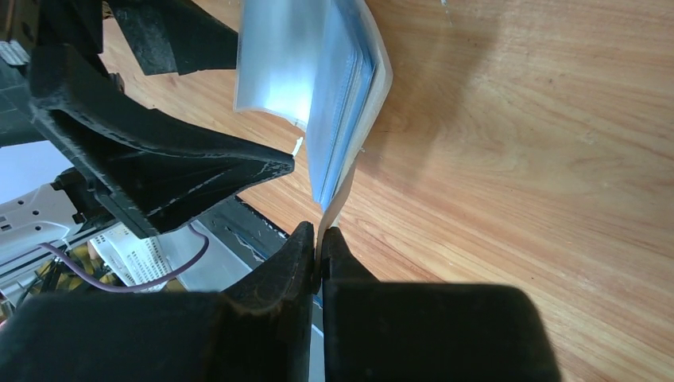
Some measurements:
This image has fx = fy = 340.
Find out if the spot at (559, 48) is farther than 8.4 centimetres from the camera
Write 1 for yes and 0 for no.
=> 1
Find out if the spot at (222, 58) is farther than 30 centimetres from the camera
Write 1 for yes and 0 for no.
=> 0
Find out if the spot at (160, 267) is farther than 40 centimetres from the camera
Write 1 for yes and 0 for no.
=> 1
